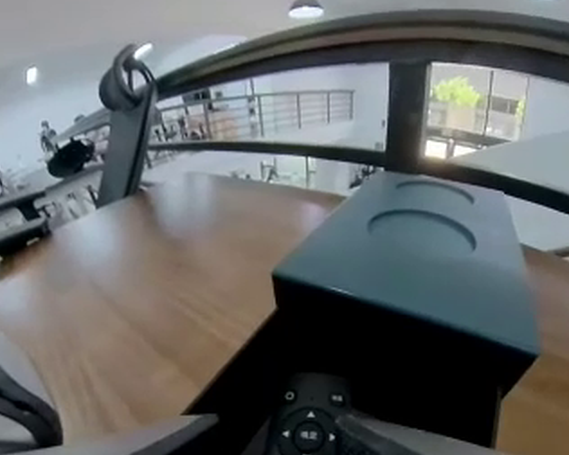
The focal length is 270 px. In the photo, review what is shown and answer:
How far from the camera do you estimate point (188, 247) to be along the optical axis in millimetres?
346

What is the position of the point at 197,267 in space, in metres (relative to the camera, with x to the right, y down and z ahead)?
(-0.100, 0.044, 0.303)

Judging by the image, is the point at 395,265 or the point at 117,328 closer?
the point at 395,265

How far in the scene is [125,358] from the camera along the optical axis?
7.37 inches

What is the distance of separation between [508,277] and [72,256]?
523 millimetres

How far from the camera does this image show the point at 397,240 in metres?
0.186

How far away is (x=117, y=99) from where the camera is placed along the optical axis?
72.5 centimetres

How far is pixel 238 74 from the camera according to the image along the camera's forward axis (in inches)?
22.97

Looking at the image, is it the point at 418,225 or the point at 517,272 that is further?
the point at 418,225

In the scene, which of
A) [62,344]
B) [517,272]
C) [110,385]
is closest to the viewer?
[517,272]

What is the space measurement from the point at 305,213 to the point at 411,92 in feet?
0.841

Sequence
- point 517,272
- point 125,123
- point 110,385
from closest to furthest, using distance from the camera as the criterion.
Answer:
point 517,272 < point 110,385 < point 125,123

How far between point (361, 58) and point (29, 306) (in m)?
0.593

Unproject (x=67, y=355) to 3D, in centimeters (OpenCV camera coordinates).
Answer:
(-20.0, 10.8, 19.0)

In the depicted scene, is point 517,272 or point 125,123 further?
point 125,123

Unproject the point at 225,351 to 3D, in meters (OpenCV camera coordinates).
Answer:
(-0.045, 0.094, 0.192)

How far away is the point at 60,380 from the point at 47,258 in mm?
309

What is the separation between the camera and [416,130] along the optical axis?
1.388 feet

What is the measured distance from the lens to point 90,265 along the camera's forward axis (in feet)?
1.092

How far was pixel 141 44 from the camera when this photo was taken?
657mm

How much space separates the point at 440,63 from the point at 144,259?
492 millimetres

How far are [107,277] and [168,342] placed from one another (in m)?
0.162

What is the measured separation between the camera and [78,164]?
1133 millimetres
